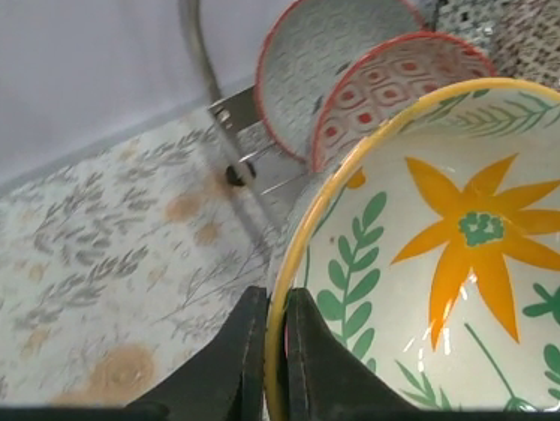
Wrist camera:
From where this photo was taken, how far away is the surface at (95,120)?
It's roughly 21.1 inches from the lens.

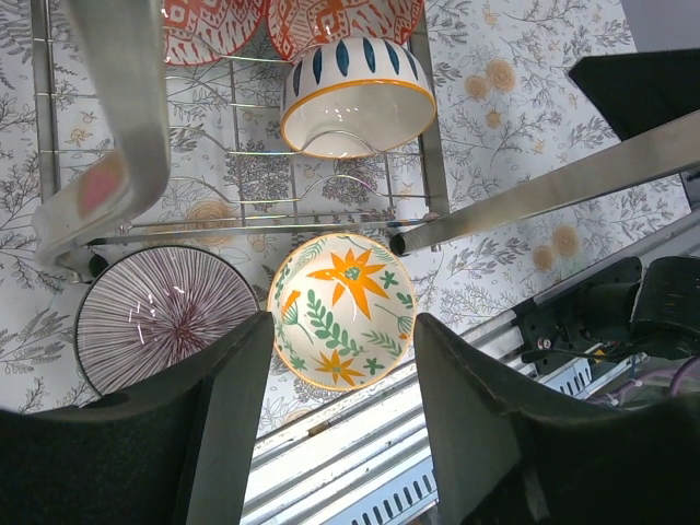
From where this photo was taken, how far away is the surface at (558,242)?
It's roughly 19.2 inches from the lens.

